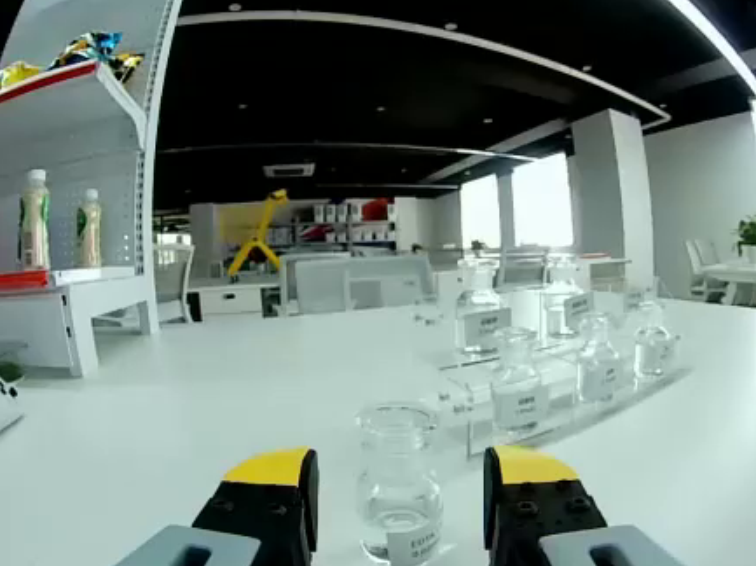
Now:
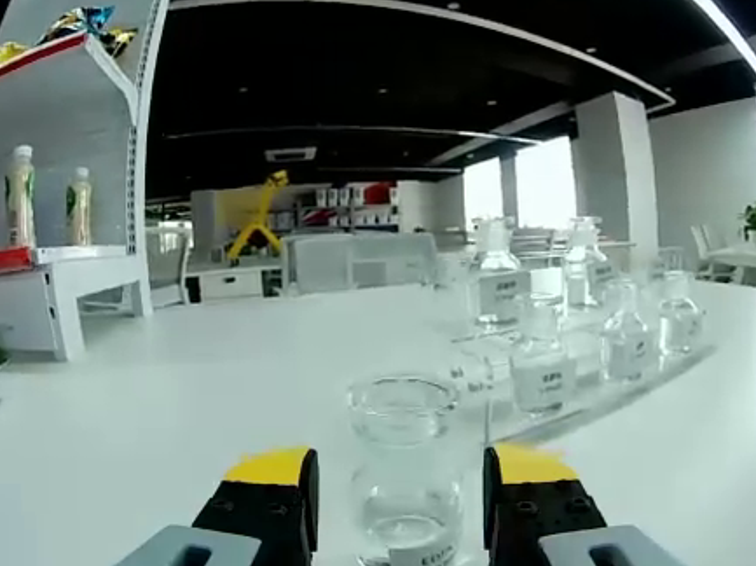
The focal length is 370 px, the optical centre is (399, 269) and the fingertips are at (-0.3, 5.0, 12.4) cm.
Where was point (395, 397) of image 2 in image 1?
[390, 420]
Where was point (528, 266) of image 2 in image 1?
[515, 293]
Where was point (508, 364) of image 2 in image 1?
[489, 389]
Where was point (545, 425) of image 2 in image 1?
[524, 440]
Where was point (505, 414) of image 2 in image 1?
[485, 432]
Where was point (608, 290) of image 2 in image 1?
[583, 322]
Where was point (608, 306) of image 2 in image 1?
[583, 336]
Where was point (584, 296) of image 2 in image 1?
[560, 327]
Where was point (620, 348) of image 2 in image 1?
[592, 374]
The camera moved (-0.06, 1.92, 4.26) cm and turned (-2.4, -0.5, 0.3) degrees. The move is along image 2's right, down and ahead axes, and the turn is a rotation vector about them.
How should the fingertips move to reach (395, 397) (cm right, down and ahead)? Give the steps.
Same point in image 1: (390, 420)
Lens distortion: small
Without the rotation = (390, 420) rotated by (2.4, 0.5, -0.3) degrees = (394, 402)
Parallax in y = 402 − 397 = 5 px, too small to triangulate
Depth by eye ≈ 11.8 cm
Right of the camera = (x − centre x) × depth / focal length = (395 − 399) × 11.8 / 370 = -0.1 cm
Down from the camera = (y − centre y) × depth / focal length = (397 − 269) × 11.8 / 370 = 4.1 cm
Offset = (right, down, depth) − fingertips = (-0.1, 4.1, 11.8) − (-0.3, 5.0, 12.4) = (0.2, -0.9, -0.6) cm
Between the fingers? yes
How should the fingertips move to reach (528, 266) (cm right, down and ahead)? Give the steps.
Same point in image 1: (515, 293)
Lens distortion: too large to triangulate
Depth by eye ≈ 30.4 cm
Right of the camera ≈ 11.1 cm
Down from the camera ≈ -0.2 cm
Offset = (right, down, depth) − fingertips = (11.1, -0.2, 30.4) − (-0.3, 5.0, 12.4) = (11.4, -5.2, 18.0) cm
Between the fingers? no
